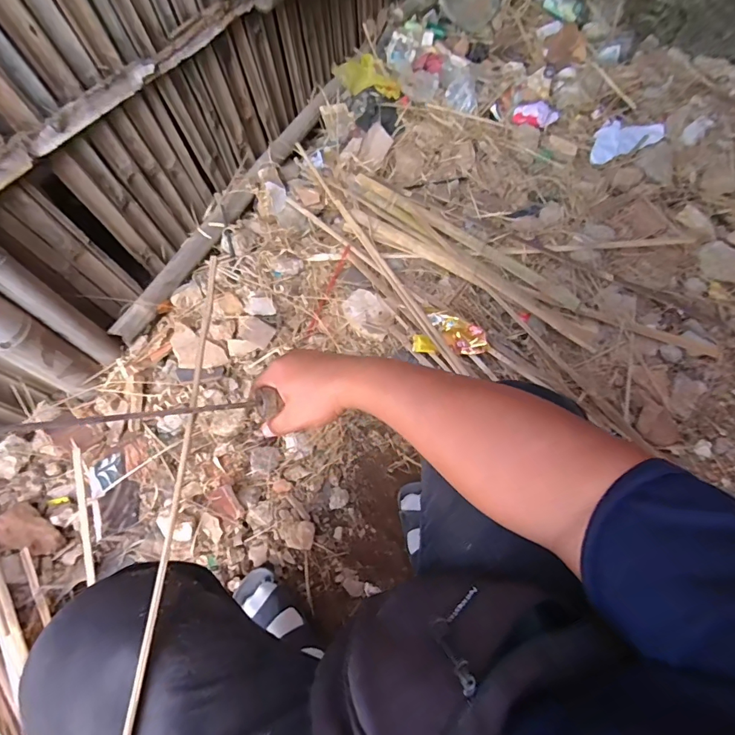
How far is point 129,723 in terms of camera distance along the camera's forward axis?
1.107ft

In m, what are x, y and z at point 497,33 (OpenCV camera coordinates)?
(0.367, -0.942, 1.243)

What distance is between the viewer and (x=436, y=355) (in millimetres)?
855

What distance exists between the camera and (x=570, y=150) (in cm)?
103.7

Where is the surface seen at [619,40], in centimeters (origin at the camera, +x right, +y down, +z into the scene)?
(65.9, -85.3, 115.1)

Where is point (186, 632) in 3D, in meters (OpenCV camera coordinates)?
(-0.159, 0.232, 0.386)

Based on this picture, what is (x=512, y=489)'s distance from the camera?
33.3 centimetres

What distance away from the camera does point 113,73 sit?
680mm

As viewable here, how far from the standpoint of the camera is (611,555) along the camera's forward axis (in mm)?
282

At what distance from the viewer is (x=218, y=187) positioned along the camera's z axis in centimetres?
94.8

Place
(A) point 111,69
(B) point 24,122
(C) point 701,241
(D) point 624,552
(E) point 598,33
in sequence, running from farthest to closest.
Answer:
(E) point 598,33 > (C) point 701,241 > (A) point 111,69 > (B) point 24,122 > (D) point 624,552

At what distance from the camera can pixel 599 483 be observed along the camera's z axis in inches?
11.79

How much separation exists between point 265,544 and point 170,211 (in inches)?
25.92

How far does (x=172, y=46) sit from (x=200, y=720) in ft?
3.026

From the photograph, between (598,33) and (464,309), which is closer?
(464,309)

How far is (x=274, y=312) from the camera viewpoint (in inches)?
34.94

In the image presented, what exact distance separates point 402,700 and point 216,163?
3.172ft

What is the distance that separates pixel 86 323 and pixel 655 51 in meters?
1.574

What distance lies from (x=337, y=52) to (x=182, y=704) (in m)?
1.374

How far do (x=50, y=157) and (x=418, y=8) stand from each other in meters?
1.092

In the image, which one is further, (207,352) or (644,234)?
(644,234)

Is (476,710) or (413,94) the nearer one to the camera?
(476,710)

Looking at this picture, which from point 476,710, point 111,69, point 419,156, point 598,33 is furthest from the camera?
point 598,33
